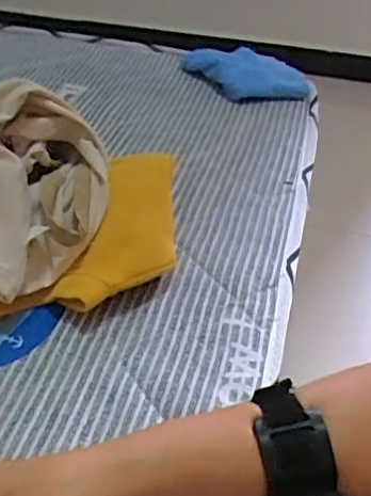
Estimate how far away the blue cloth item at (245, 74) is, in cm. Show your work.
Edges: (181, 62), (310, 90)
Actual size ≈ 18.3 cm
Size in the image = √((310 - 181)² + (90 - 62)²) = 132 px
Focal length ≈ 620 px
Distance from the camera = focal length × actual size / size in the image = 620 × 18.3 / 132 = 86.0 cm
